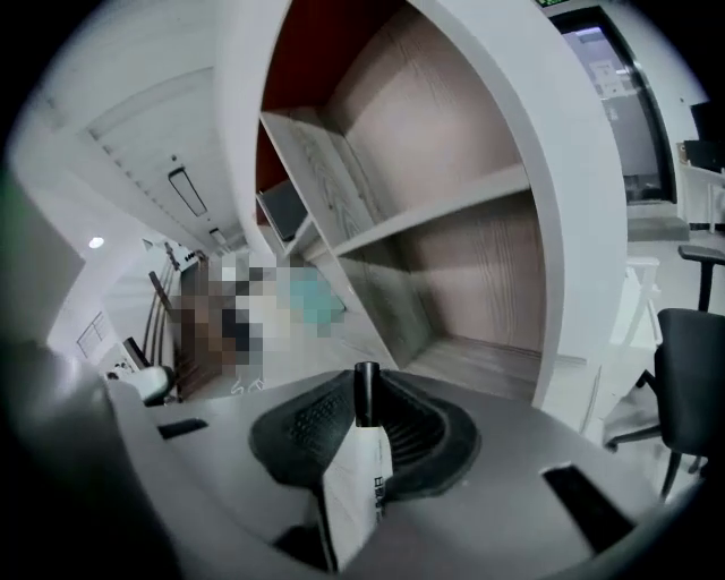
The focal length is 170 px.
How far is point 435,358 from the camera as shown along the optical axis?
1.057 ft

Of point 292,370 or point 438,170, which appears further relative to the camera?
point 292,370

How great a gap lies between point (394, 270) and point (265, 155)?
0.387 meters

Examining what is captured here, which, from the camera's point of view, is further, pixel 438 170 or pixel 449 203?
pixel 438 170

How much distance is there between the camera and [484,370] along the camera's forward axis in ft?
0.792

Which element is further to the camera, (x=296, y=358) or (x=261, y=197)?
(x=296, y=358)

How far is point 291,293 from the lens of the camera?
0.713 metres

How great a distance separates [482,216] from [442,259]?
0.099 meters

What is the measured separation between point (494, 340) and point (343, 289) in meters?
0.528

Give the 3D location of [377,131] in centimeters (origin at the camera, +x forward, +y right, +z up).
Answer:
(21.1, 1.8, 24.5)

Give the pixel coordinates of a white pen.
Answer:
(357,483)

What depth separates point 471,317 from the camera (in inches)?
11.25

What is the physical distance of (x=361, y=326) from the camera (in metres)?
0.584

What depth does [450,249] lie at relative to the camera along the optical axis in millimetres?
250

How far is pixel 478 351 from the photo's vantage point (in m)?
0.280

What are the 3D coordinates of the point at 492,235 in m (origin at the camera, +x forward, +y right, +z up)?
(0.188, 0.164, 0.070)

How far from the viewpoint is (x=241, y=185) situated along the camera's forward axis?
3.670 ft

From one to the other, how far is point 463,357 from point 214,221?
4.368 metres
